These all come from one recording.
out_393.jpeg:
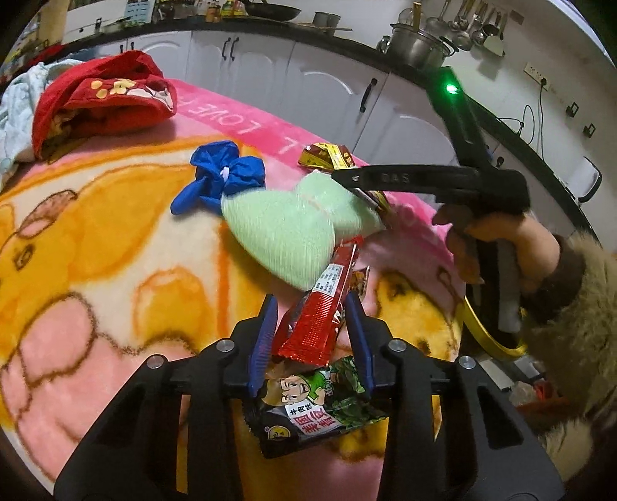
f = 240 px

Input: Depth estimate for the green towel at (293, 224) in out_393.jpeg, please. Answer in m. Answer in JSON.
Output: {"value_m": 0.152}
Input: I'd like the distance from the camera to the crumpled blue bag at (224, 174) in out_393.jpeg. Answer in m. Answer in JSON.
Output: {"value_m": 0.183}
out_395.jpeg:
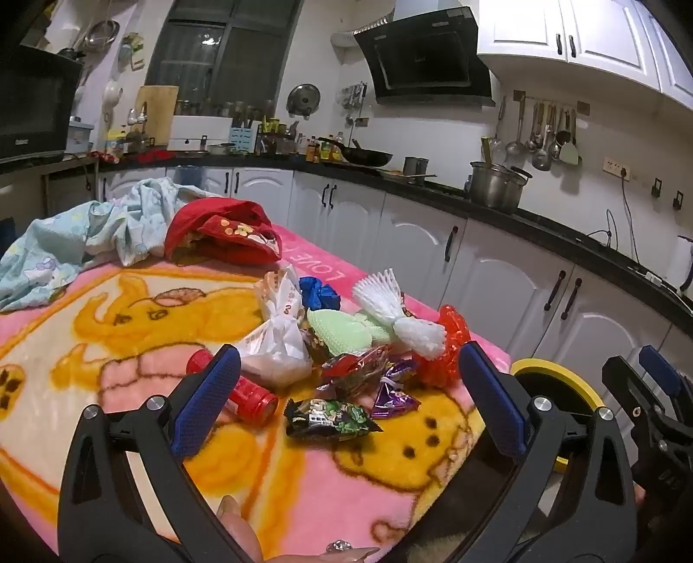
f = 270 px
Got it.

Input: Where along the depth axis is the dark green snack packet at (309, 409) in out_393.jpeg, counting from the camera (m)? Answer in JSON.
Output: {"value_m": 0.101}
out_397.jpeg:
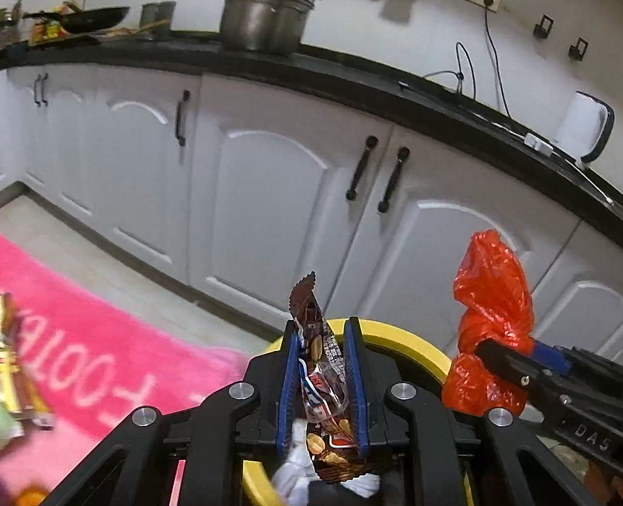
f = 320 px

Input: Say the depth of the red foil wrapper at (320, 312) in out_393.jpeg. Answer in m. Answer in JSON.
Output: {"value_m": 0.109}
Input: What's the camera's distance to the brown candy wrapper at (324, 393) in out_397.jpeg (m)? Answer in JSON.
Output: {"value_m": 0.094}
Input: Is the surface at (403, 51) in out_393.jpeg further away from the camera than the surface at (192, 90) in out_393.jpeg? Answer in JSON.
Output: {"value": true}
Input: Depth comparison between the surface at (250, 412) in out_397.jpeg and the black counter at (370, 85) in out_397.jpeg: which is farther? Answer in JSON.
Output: {"value": "black counter at (370, 85) in out_397.jpeg"}
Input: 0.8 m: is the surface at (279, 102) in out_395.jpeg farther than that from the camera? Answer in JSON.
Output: {"value": true}
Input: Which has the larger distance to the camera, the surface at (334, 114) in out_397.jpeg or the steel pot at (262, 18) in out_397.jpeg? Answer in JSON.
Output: {"value": "steel pot at (262, 18) in out_397.jpeg"}
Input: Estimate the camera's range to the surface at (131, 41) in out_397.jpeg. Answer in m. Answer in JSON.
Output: {"value_m": 0.627}
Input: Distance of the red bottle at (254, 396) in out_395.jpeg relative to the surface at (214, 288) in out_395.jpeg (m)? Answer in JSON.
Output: {"value_m": 0.243}
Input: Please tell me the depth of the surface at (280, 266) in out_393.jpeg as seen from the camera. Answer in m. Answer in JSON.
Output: {"value_m": 0.138}
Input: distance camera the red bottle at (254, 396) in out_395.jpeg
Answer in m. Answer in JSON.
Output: {"value_m": 0.192}
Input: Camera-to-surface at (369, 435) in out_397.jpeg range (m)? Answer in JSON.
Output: {"value_m": 0.063}
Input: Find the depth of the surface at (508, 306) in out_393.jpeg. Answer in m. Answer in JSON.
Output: {"value_m": 0.134}
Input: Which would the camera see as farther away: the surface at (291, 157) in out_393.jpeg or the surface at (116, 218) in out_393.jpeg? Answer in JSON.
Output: {"value": "surface at (291, 157) in out_393.jpeg"}
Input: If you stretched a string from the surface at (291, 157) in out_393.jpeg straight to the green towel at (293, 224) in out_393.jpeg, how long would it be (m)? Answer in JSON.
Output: {"value_m": 0.155}
